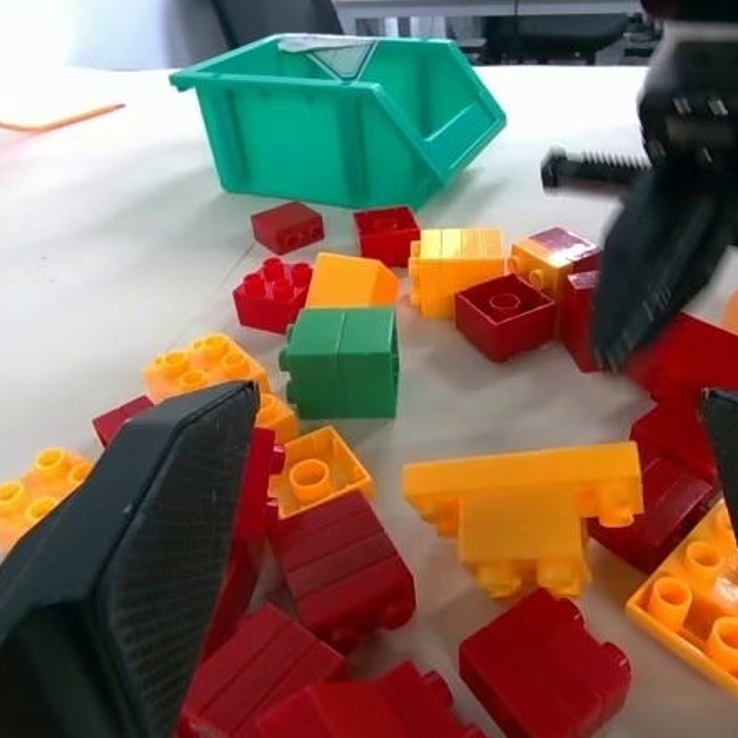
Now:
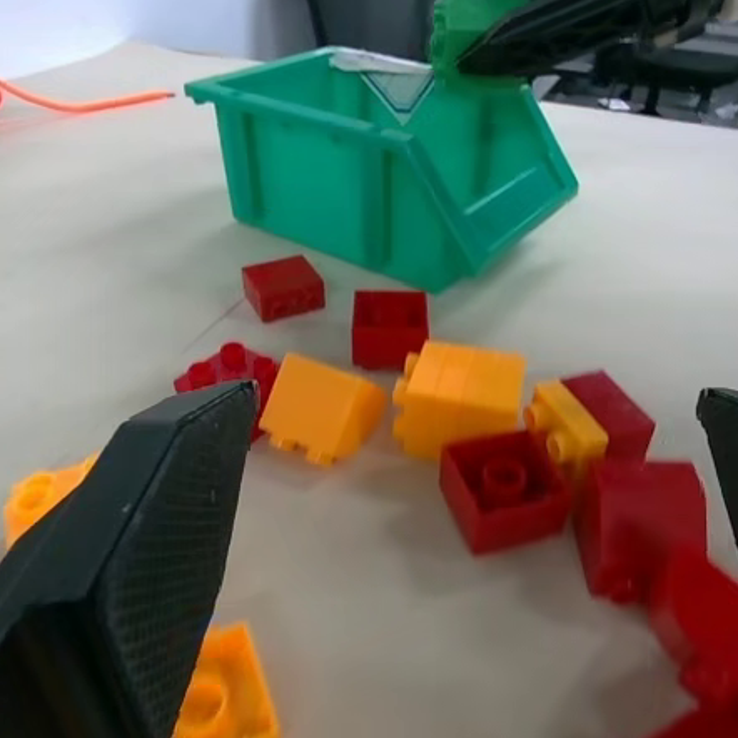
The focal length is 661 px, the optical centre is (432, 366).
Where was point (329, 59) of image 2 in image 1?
[277, 44]
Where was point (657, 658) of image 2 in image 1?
[638, 394]
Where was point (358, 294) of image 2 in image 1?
[356, 215]
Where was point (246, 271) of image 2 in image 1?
[255, 217]
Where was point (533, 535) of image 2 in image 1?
[534, 342]
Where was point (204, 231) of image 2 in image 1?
[199, 202]
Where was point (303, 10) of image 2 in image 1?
[212, 21]
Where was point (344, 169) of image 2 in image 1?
[320, 123]
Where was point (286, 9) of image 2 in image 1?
[202, 18]
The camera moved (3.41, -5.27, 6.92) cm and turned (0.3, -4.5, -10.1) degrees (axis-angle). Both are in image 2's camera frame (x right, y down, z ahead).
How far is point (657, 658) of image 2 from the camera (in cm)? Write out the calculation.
Same point in image 1: (638, 394)
Lens distortion: small
With the camera's turn undone = (638, 394) rotated by (-0.3, 4.5, 10.1) degrees = (688, 440)
Disparity in y = 440 - 658 = -218 px
Pixels from centre = 440 - 366 = 74 px
Depth = (focal length * move down - pixels from centre * move ahead) / disparity = (661 * (-5.27) - 74 * 6.92) / (-218) = (-3483.47 - 512.08) / (-218) = -3995.55 / (-218) = 18.3 cm
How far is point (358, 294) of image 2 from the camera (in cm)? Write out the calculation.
Same point in image 1: (356, 215)
Lens distortion: small
With the camera's turn undone = (356, 215) rotated by (-0.3, 4.5, 10.1) degrees = (435, 213)
Disparity in y = 213 - 294 = -81 px
Pixels from centre = 213 - 366 = -153 px
Depth = (focal length * move down - pixels from centre * move ahead) / disparity = (661 * (-5.27) - (-153) * 6.92) / (-81) = (-3483.47 - (-1058.76)) / (-81) = -2424.71 / (-81) = 29.9 cm
